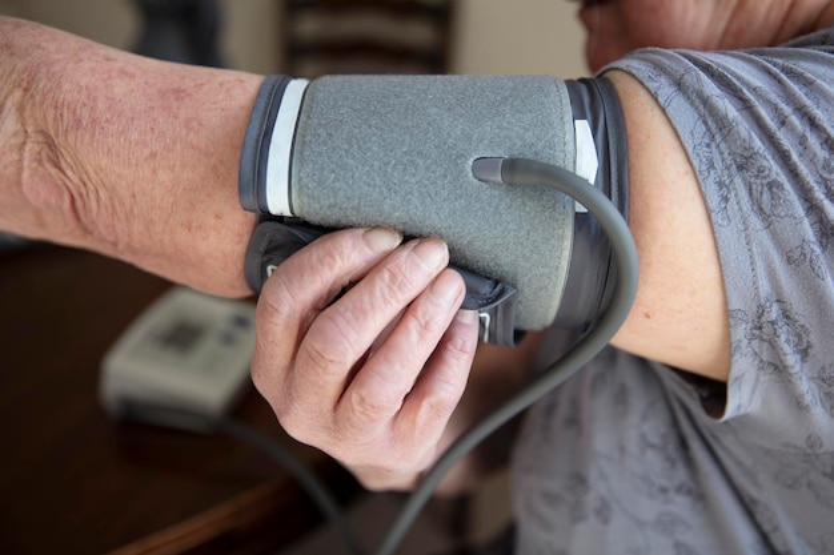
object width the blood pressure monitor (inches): 4
